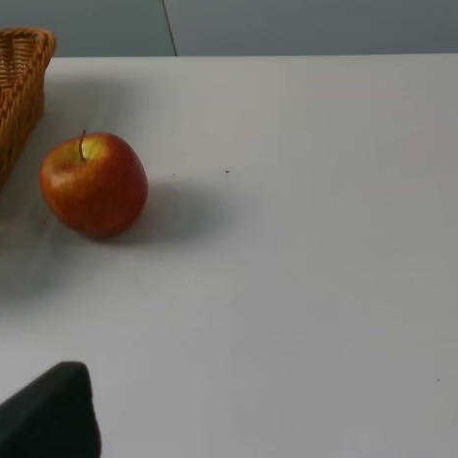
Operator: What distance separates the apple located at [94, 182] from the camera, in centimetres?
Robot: 47.0
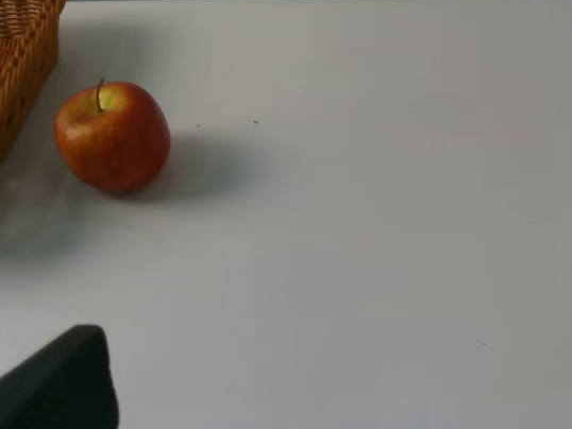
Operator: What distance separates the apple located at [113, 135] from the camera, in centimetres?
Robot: 47.1
